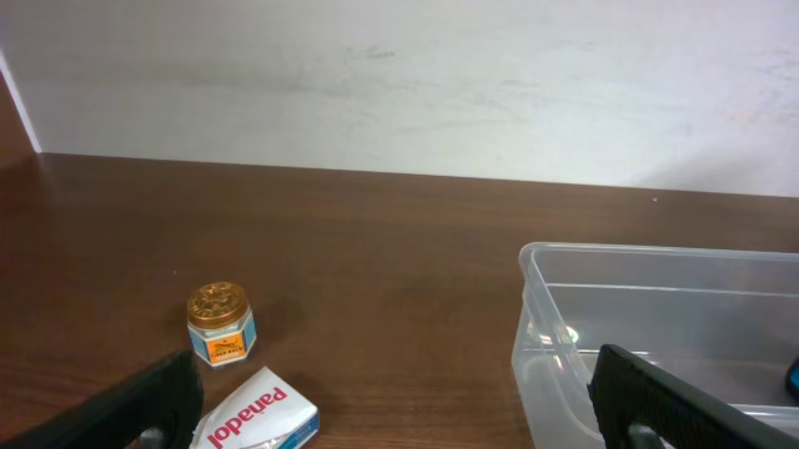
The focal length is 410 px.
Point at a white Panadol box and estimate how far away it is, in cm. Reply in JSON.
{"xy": [255, 413], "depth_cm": 22.8}
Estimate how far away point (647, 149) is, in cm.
61.1
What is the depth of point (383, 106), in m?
0.584
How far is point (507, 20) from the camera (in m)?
0.528
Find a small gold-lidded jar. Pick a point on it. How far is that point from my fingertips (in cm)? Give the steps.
Where the fingertips would meet: at (396, 368), depth: about 9.5 cm
Small gold-lidded jar: at (221, 326), depth: about 27.2 cm
Ahead = object depth - fingertip depth = 27.2 - 9.5 = 17.7 cm
Right of the fingertips: about -12.0 cm
Down from the fingertips: about 3.4 cm
Total distance = sqrt(ahead^2 + right^2 + down^2) = sqrt(17.7^2 + (-12.0)^2 + 3.4^2) = 21.7 cm
